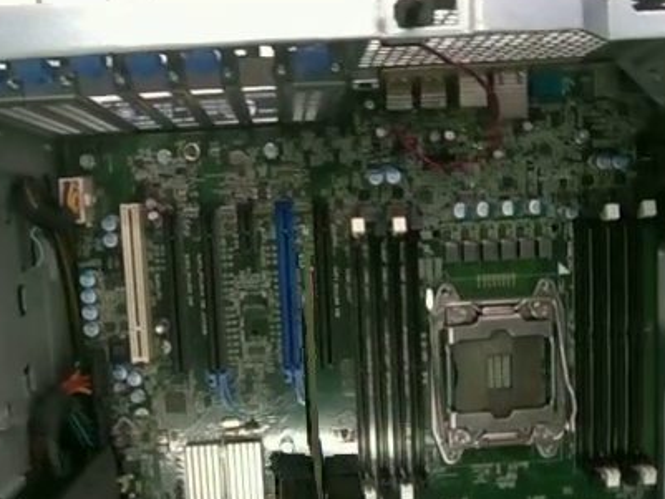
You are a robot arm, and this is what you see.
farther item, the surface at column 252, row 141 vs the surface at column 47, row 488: the surface at column 252, row 141
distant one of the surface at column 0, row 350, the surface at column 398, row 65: the surface at column 398, row 65
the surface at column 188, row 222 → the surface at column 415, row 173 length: 12.8 centimeters
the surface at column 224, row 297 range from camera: 36.2 centimeters
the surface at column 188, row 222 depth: 35.8 centimeters
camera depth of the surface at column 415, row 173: 36.7 centimeters
